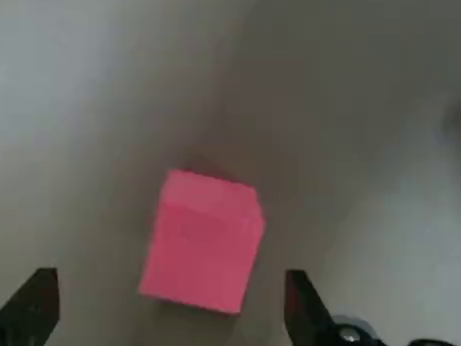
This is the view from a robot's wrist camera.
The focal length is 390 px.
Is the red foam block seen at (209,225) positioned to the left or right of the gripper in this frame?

right

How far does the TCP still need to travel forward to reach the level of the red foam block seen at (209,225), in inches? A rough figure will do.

2

